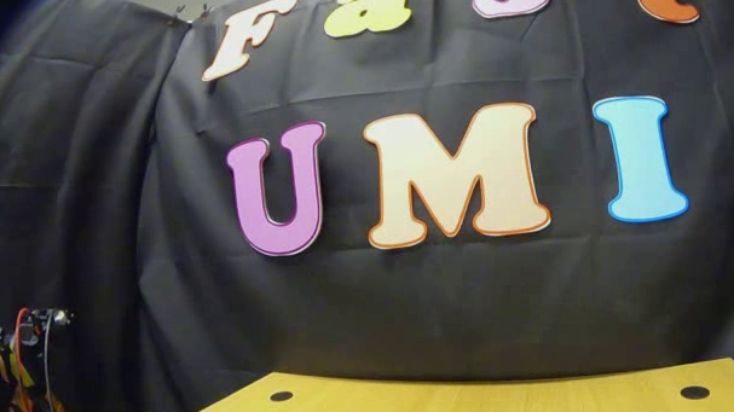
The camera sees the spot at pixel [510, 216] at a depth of 0.724 m.
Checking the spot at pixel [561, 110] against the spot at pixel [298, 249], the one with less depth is the spot at pixel [561, 110].
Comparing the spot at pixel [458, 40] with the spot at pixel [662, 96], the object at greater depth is the spot at pixel [458, 40].
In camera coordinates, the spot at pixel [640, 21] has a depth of 0.666 m.
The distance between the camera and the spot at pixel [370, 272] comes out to 0.831 m.
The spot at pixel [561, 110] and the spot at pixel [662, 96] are 0.237 m apart.
